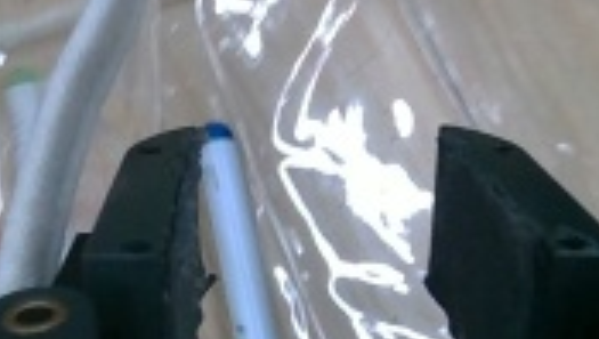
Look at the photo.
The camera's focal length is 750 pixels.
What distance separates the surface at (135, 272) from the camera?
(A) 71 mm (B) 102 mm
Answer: (A)
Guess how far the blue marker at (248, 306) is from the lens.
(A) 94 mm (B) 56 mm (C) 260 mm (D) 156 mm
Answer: (C)
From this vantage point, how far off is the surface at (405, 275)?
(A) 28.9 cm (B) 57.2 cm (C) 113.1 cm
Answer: (A)
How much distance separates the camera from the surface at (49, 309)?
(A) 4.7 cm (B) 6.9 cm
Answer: (B)
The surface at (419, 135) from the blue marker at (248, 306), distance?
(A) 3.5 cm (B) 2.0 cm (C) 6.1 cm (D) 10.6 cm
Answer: (D)
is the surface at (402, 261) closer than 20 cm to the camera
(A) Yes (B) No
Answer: (B)
